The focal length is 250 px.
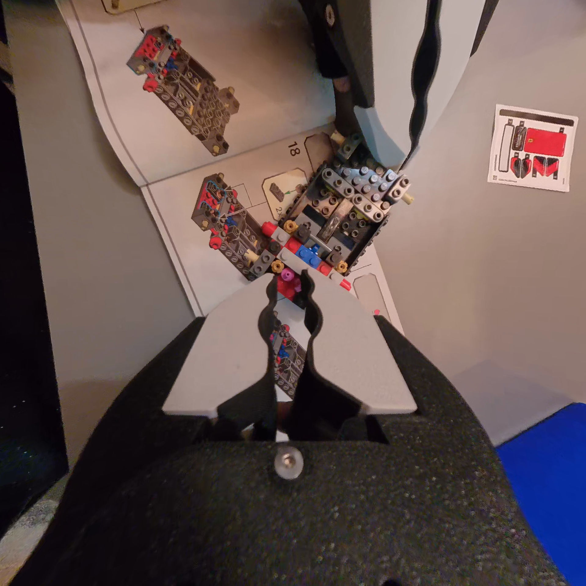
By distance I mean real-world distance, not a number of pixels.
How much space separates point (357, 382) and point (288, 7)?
21.1cm

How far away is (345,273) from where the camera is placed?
0.159 m

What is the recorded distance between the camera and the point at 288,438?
0.561ft

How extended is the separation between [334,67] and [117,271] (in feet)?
0.551

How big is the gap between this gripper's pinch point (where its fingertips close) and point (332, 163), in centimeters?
7.5

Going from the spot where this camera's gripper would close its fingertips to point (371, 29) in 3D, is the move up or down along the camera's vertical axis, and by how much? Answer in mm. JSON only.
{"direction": "up", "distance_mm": 94}

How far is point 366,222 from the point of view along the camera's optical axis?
0.162 metres

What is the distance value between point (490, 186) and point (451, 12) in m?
0.113

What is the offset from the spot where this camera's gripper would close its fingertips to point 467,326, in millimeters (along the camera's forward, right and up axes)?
(39, 131, -34)

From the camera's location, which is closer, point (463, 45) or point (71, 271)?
point (463, 45)

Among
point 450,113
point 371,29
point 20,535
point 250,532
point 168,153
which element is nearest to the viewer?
point 250,532

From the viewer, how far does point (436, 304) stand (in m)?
0.179

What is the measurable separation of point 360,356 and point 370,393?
0.013 m

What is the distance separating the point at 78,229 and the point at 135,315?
0.198 feet

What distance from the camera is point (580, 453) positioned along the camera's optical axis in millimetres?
162

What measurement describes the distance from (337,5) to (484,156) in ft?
0.486

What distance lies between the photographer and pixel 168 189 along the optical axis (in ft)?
0.489

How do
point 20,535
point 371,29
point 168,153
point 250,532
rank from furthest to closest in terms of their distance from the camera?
1. point 20,535
2. point 168,153
3. point 371,29
4. point 250,532

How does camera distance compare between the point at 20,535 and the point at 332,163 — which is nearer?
the point at 332,163

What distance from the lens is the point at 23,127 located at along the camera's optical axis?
5.52 inches

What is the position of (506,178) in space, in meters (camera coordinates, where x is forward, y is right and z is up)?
(0.178, 0.154, 0.083)

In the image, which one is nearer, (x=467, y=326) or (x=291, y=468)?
(x=291, y=468)

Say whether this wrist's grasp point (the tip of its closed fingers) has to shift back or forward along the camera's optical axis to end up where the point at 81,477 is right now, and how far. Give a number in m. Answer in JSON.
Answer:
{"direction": "back", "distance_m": 0.093}

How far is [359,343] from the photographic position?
82 mm

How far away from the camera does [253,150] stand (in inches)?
6.03

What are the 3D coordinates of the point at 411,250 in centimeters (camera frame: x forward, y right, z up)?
(17.4, 8.4, 3.0)

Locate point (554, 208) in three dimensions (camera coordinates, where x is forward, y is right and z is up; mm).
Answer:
(184, 196, 63)
